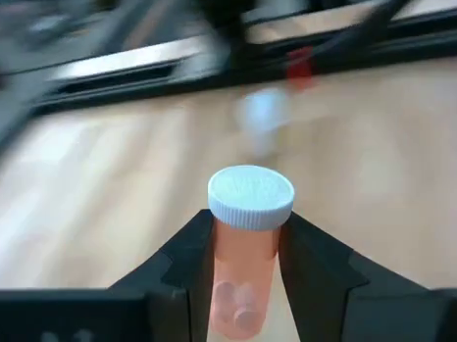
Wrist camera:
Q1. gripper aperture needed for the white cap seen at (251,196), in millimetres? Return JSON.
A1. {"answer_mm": 25}

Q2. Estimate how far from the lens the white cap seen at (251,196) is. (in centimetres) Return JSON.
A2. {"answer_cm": 9.3}

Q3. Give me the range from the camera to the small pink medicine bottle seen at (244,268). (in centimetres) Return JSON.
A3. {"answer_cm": 10.1}

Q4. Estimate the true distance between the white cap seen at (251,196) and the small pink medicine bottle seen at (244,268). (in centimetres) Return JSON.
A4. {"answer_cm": 2.5}

